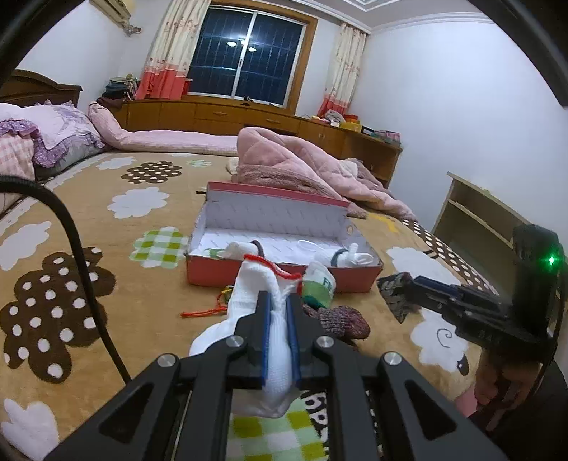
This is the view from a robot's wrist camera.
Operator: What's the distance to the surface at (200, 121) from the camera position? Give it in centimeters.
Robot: The camera is separated from the surface at (200, 121) by 194.3 cm.
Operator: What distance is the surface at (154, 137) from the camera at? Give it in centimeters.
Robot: From where the picture was taken, the surface at (154, 137) is about 96.3 cm away.
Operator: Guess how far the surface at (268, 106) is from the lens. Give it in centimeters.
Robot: In this image, the depth of the surface at (268, 106) is roughly 237.9 cm.
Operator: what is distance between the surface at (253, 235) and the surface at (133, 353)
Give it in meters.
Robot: Measured in 3D, the distance from the surface at (253, 235) to the surface at (133, 353) is 0.290 m.
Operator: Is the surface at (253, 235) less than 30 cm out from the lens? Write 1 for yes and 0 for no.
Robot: 0
